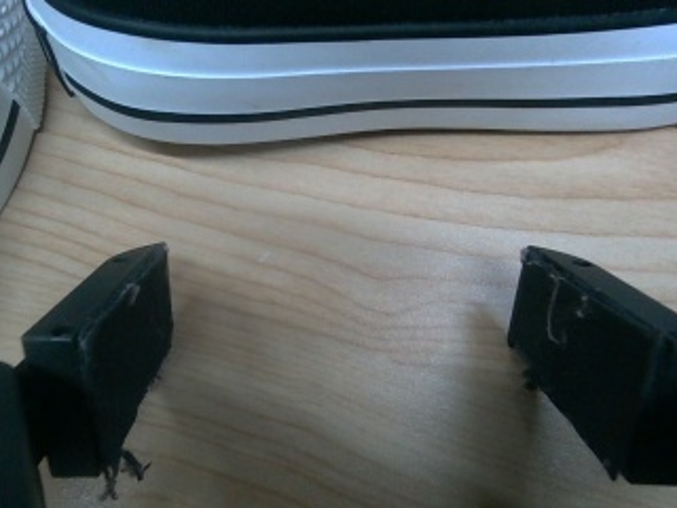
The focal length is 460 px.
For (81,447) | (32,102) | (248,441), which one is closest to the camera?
(81,447)

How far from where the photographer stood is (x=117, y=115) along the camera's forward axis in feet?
0.339

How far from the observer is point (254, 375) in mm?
99

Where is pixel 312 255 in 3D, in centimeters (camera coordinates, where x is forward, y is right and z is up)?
(11.3, -0.7, 0.0)

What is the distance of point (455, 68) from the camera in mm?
106

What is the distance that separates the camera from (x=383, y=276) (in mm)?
112

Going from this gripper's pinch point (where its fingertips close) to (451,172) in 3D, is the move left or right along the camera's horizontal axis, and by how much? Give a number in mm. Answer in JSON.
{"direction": "right", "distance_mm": 32}

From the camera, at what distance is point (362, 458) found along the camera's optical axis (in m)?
0.093

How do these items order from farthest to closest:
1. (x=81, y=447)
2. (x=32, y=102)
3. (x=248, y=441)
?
1. (x=32, y=102)
2. (x=248, y=441)
3. (x=81, y=447)

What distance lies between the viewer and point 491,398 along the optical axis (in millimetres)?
101

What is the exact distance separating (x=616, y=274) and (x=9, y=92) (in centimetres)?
15.7

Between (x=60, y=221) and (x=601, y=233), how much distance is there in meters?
0.138

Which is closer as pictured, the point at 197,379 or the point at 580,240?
the point at 197,379

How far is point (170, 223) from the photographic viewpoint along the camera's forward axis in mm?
114

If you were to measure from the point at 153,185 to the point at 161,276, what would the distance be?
44mm

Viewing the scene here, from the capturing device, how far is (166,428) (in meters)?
0.092

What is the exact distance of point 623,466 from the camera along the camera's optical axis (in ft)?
0.222

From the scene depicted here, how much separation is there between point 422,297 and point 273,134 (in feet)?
0.175

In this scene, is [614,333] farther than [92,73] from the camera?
No

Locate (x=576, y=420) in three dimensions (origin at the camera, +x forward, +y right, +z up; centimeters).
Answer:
(7.6, 3.7, -2.6)

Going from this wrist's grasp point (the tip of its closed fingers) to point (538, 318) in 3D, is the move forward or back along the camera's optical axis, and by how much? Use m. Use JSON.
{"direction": "back", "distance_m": 0.028}

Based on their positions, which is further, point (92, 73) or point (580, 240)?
point (580, 240)

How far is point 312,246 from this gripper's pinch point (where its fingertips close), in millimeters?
10

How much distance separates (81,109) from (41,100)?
0.035ft

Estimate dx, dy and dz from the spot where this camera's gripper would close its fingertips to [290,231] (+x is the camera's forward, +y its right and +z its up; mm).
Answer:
(3, -10, 12)

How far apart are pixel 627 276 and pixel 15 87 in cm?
16.0

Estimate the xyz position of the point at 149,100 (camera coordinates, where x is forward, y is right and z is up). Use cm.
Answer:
(9.6, -4.1, 3.3)
